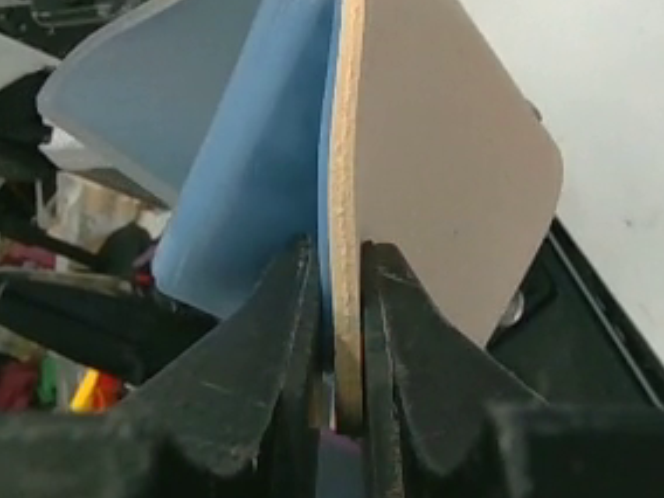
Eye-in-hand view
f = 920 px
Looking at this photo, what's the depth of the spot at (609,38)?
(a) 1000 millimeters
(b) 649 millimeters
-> (b)
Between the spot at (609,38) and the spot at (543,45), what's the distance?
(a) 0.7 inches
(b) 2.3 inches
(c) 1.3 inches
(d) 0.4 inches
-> (b)
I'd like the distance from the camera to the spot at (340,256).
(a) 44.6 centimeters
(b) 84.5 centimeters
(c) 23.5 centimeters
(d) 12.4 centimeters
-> (d)
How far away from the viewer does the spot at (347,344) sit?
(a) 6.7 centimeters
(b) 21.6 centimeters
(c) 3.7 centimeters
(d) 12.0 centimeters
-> (d)
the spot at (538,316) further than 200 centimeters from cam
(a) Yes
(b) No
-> (b)
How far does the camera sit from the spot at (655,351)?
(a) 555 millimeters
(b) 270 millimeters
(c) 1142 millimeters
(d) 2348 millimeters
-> (a)
